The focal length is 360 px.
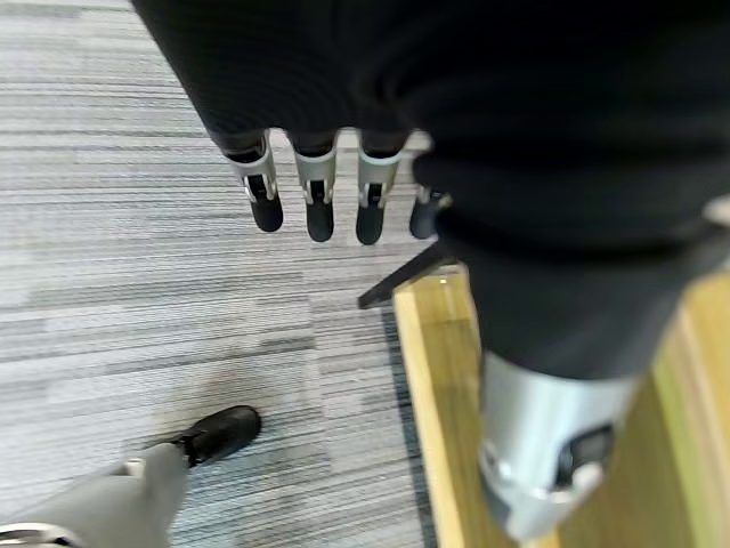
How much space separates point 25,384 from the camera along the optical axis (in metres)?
0.50

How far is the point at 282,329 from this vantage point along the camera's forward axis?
60.6 centimetres

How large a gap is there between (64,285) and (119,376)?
0.16 metres

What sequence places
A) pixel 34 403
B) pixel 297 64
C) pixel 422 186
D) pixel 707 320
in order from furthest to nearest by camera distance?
pixel 34 403 > pixel 707 320 > pixel 422 186 > pixel 297 64

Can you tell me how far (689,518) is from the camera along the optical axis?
240 millimetres

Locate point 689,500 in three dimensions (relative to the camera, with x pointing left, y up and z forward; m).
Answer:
(-0.218, -0.139, 0.239)

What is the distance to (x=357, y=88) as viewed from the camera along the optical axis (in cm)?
6.3

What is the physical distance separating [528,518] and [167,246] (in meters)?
0.63

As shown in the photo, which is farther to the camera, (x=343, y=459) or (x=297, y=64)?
(x=343, y=459)

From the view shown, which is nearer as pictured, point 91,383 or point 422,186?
point 422,186

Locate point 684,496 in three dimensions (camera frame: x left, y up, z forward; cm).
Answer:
(-21.5, -13.6, 24.0)

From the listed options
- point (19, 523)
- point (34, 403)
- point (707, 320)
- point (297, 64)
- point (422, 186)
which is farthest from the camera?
point (34, 403)

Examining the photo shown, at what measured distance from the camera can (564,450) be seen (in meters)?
0.08

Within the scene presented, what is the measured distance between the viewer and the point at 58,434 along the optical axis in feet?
1.64

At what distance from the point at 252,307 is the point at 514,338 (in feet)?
1.89

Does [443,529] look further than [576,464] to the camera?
Yes

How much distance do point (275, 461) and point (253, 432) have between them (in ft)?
0.21

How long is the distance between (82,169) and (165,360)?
34.0cm

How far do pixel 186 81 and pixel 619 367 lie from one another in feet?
0.33

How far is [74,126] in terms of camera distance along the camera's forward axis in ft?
1.91

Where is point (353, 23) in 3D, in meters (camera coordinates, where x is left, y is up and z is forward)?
(0.003, 0.038, 0.049)

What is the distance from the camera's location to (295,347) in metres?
0.61

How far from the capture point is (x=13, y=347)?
503 mm
